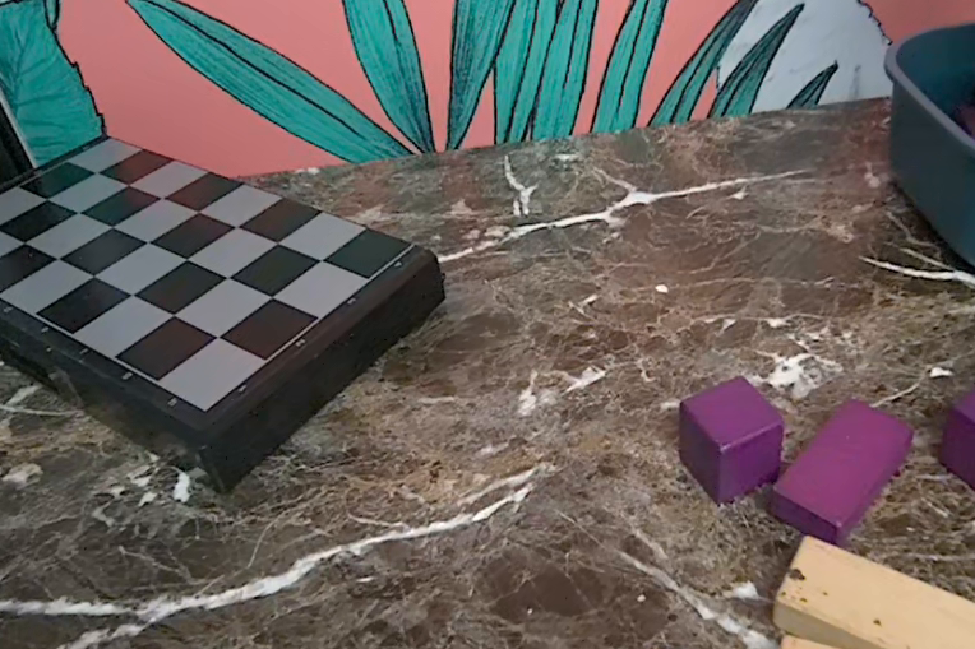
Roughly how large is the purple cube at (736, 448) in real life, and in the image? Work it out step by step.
Actual span ~ 4.0 cm
Endpoints: (706, 389), (756, 488)
Apparent span = sqrt((756 - 706)**2 + (488 - 389)**2) = 111 px
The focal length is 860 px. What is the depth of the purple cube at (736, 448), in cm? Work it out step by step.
Distance = focal length * actual span / apparent span = 860 * 4.0 / 111 = 31.0 cm
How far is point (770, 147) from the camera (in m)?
0.53
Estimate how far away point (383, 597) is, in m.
0.31
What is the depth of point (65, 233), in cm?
45.3
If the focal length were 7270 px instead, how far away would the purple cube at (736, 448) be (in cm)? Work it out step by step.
Distance = focal length * actual span / apparent span = 7270 * 4.0 / 111 = 262.0 cm
